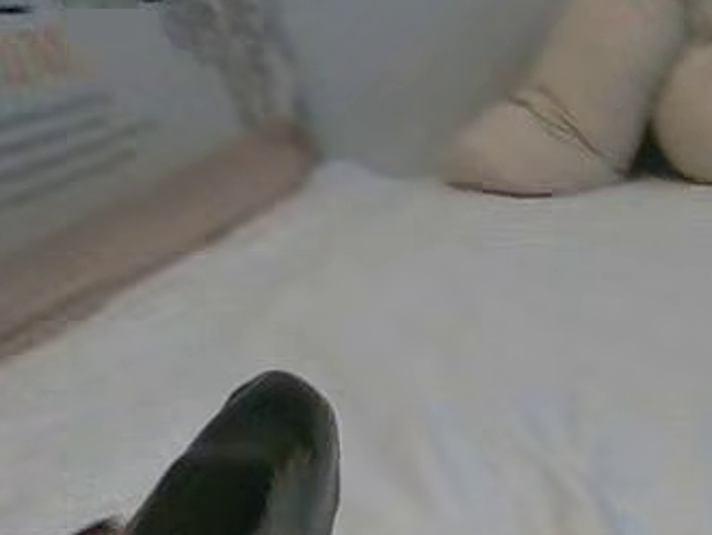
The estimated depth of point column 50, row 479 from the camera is 0.50 metres.
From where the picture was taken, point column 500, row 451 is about 0.48 metres away.
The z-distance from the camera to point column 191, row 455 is 0.08 metres.
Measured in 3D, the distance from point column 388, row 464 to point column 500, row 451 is 0.06 metres.
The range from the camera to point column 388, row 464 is 0.48 metres.
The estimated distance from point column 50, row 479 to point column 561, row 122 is 0.80 metres.
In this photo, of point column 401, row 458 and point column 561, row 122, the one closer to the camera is point column 401, row 458.
